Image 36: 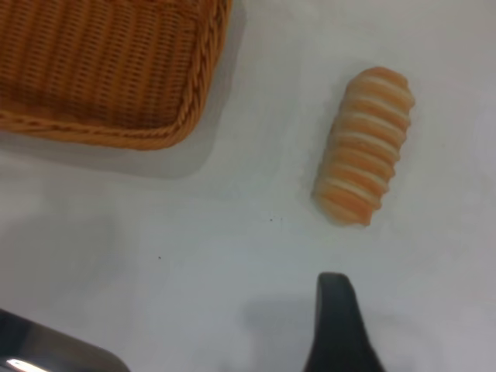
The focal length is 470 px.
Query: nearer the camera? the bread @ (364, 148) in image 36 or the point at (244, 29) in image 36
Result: It looks like the bread @ (364, 148) in image 36 is nearer.
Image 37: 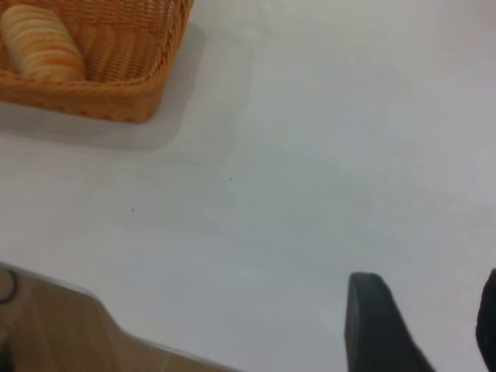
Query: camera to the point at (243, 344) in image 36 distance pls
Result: I'd estimate 15.6 inches.
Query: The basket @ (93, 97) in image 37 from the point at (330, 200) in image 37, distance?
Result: It's about 9.8 inches.
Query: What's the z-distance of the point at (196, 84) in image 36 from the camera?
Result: The point at (196, 84) in image 36 sits about 13.9 inches away.
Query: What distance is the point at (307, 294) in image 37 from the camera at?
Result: It's about 16.9 inches away.
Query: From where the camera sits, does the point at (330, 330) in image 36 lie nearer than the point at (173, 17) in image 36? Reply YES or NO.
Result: YES
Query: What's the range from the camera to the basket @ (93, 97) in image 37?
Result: Close to 16.9 inches.
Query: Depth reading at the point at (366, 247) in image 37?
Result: Somewhere near 18.0 inches.
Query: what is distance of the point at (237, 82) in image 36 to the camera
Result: Close to 17.8 inches.
